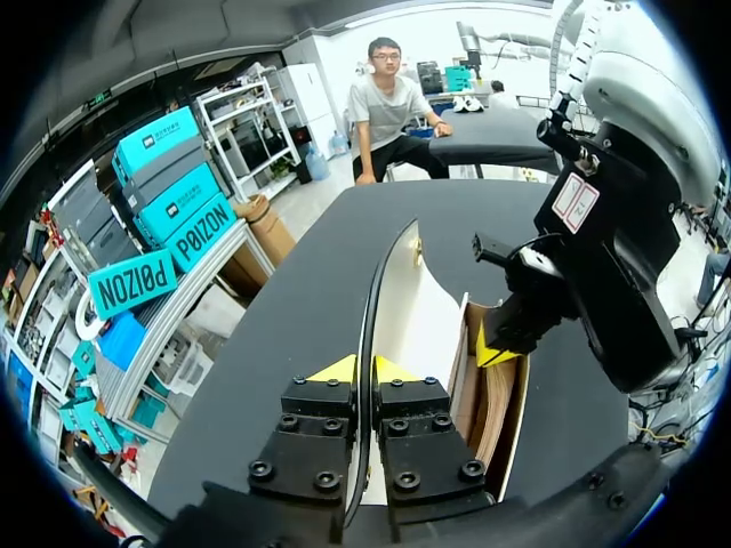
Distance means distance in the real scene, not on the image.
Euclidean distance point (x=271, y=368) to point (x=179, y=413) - 132.5 centimeters
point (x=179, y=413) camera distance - 93.5 centimeters
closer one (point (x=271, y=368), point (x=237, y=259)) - point (x=271, y=368)
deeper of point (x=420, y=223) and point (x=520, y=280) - point (x=420, y=223)
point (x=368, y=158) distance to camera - 126.8 centimeters
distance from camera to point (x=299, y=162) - 334.2 centimeters
